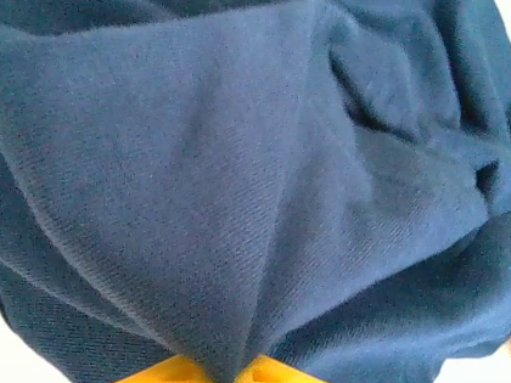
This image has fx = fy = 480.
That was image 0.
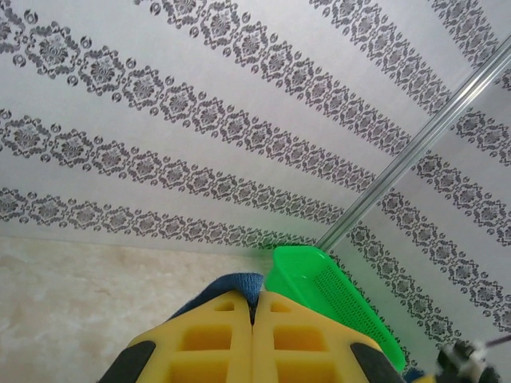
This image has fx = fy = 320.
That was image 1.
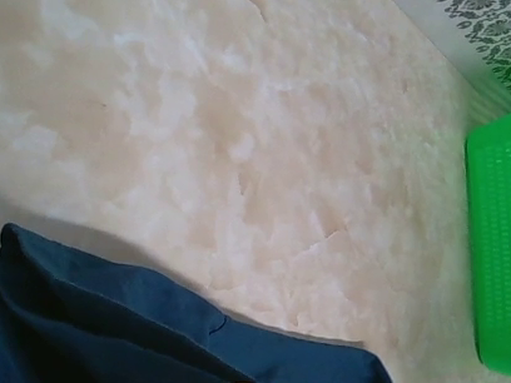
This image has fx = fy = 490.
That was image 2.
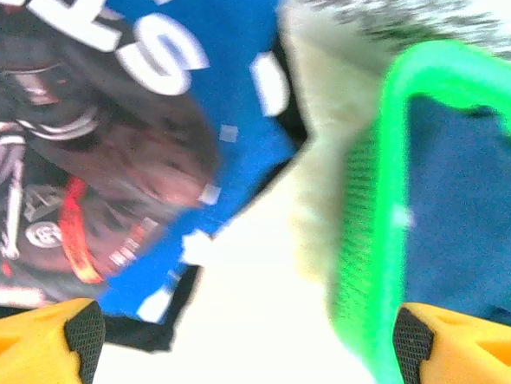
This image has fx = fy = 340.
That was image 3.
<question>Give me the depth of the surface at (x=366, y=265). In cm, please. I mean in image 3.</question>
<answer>Approximately 21.7cm</answer>
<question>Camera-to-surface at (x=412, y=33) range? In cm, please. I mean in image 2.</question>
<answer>Approximately 54.6cm</answer>
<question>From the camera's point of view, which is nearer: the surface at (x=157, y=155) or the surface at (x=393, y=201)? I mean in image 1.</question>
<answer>The surface at (x=157, y=155)</answer>
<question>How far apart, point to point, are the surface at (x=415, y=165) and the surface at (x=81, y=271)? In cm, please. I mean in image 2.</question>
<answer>Approximately 38.6cm</answer>
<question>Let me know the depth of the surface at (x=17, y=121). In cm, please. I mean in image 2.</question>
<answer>Approximately 21.7cm</answer>
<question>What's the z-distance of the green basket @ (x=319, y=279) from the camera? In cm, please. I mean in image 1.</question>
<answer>Approximately 94.7cm</answer>
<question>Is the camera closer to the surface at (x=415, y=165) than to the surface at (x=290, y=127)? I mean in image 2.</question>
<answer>No</answer>
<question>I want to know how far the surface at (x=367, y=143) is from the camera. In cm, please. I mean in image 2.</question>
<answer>Approximately 44.4cm</answer>
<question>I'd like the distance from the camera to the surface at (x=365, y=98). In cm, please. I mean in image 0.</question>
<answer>Approximately 22.6cm</answer>
